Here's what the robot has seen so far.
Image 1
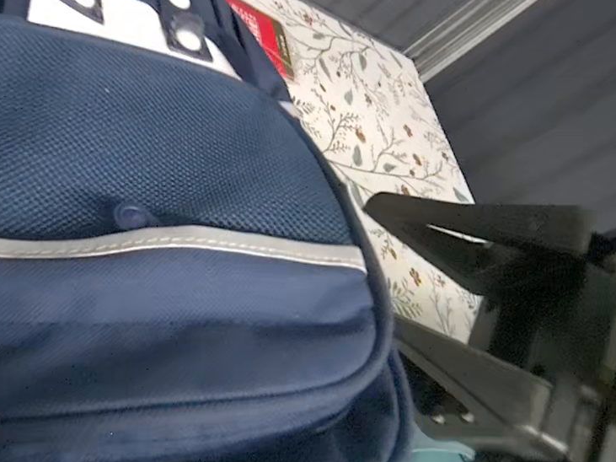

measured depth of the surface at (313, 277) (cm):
18.8
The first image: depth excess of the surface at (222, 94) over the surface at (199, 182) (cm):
4.4
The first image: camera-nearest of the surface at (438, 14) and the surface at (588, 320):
surface at (588, 320)
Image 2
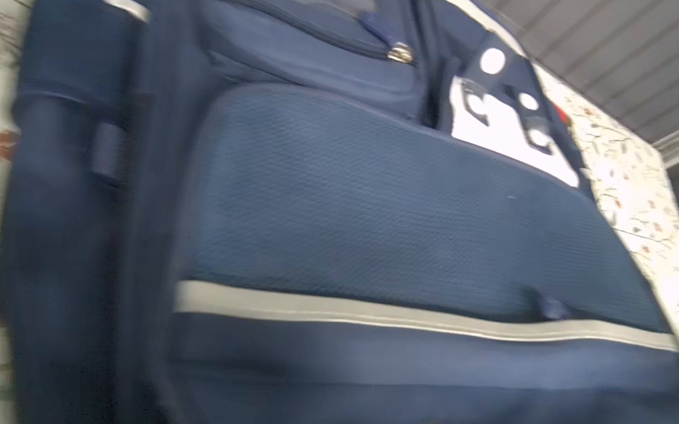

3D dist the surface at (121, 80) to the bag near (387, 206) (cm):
12.8
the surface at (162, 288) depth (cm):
13.0
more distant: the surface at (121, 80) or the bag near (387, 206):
surface at (121, 80)
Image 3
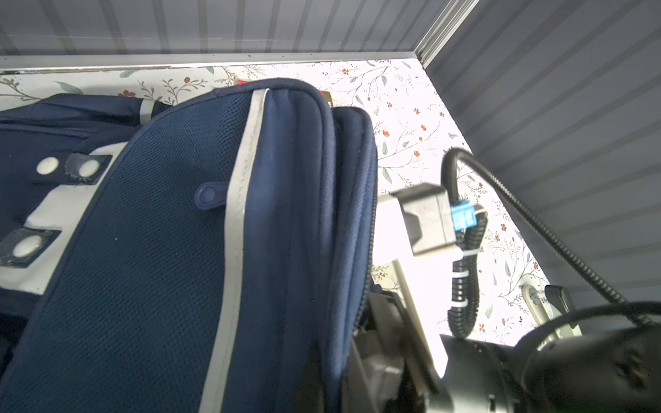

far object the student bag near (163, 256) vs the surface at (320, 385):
student bag near (163, 256)
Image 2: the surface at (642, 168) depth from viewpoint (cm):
59.4
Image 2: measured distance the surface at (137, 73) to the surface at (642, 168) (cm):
71.3
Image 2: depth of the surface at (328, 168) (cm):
16.4
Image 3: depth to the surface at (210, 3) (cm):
37.3
